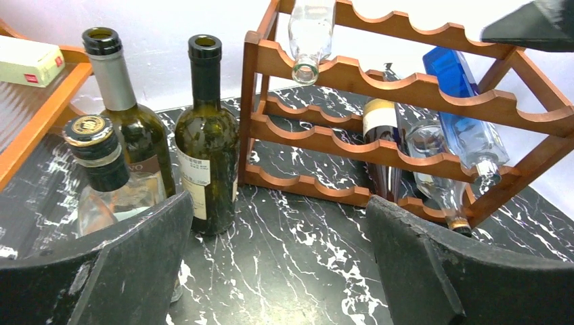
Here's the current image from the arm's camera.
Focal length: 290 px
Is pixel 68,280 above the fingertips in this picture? No.
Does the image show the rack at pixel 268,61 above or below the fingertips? In the image, the rack at pixel 268,61 is above the fingertips.
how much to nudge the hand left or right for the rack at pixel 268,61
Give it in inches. It comes to 0.5 inches left.
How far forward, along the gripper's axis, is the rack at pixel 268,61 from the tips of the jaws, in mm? Estimated 232 millimeters.
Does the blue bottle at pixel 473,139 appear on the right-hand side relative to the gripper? Yes.
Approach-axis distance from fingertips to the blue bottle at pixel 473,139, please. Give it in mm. 221 millimeters ahead.
